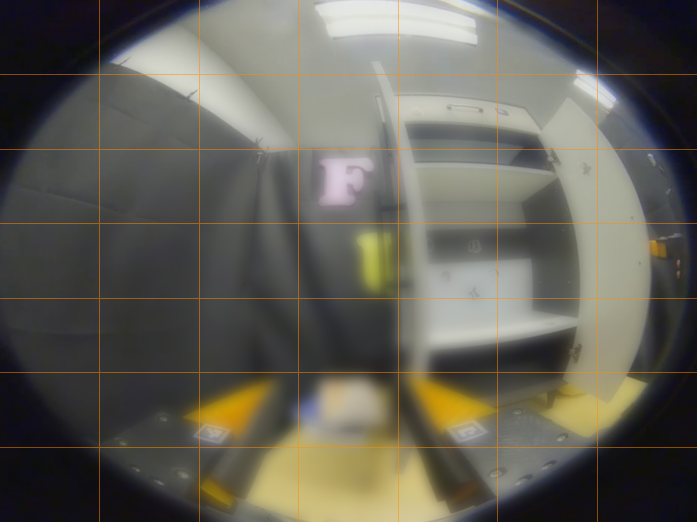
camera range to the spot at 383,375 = 97 centimetres
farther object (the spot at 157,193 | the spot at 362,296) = the spot at 362,296
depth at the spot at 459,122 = 50 centimetres
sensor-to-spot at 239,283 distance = 97 centimetres
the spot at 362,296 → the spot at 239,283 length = 56 centimetres
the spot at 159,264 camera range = 59 centimetres
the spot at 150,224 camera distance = 56 centimetres
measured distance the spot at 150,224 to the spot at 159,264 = 16 centimetres
